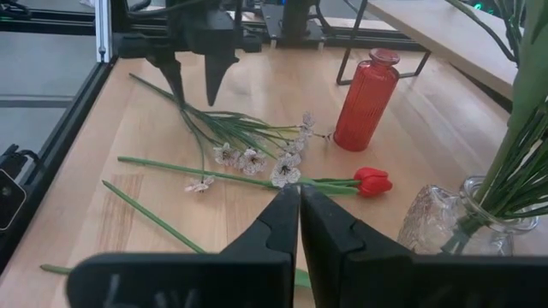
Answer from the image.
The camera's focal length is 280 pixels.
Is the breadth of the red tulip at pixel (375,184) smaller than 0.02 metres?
No.
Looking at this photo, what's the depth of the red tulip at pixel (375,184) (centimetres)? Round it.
Its depth is about 32 centimetres.
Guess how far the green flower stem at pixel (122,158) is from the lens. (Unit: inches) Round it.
Around 13 inches.
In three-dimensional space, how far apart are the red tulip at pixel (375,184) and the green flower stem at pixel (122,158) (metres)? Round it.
It's about 0.30 metres.
